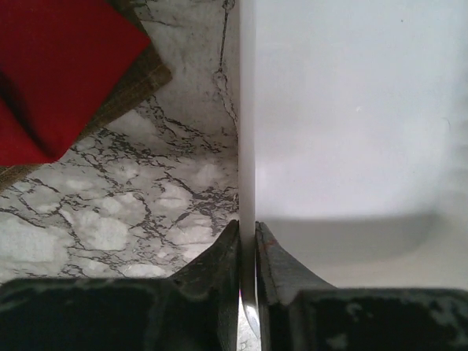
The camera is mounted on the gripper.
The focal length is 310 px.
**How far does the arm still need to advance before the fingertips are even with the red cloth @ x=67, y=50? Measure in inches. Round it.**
2in

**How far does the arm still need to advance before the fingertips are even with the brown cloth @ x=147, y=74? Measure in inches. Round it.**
3in

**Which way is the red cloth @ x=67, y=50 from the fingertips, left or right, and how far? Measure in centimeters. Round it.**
left: 7cm

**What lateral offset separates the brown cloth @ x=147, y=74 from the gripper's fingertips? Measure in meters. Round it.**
left: 0.05m

